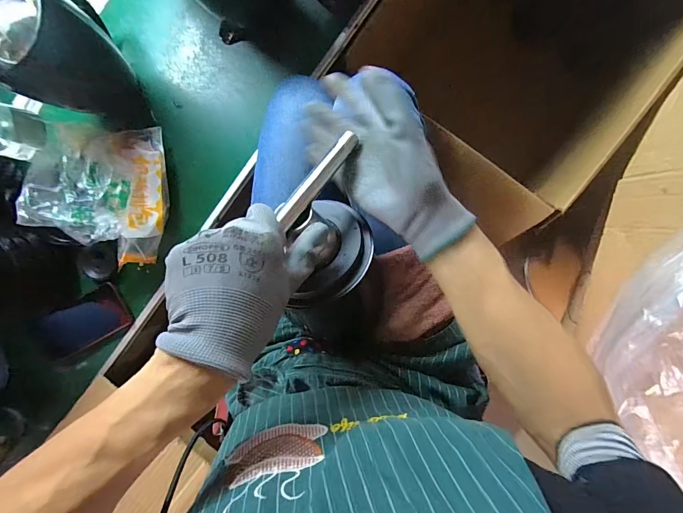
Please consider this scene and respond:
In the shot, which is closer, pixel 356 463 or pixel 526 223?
pixel 356 463

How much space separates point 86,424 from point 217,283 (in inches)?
4.62

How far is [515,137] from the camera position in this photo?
3.154 ft

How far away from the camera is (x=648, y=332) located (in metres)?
0.377

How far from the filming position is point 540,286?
109.3 centimetres

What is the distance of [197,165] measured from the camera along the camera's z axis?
0.569 meters

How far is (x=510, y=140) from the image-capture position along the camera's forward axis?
976 mm

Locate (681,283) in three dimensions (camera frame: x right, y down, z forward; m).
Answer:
(0.344, 0.027, 0.355)

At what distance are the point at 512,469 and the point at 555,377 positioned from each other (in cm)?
10.4

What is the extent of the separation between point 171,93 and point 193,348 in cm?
47.9

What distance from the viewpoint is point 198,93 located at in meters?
0.547

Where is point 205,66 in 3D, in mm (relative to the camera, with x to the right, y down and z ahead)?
(-207, -289, 543)

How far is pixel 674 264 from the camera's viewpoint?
0.381 m

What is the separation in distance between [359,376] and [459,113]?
2.960ft

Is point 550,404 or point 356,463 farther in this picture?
point 550,404

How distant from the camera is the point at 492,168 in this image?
540mm

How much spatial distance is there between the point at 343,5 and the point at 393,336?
471 mm

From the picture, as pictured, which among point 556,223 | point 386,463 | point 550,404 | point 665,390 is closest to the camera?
point 386,463

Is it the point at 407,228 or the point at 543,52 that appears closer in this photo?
the point at 407,228

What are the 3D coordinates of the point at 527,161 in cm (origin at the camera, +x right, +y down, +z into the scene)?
(50.5, -25.9, 95.6)

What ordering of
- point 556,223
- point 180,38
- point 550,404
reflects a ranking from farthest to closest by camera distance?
point 556,223, point 180,38, point 550,404

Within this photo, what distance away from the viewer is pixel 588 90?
797 mm

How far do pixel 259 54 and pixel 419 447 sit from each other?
561mm
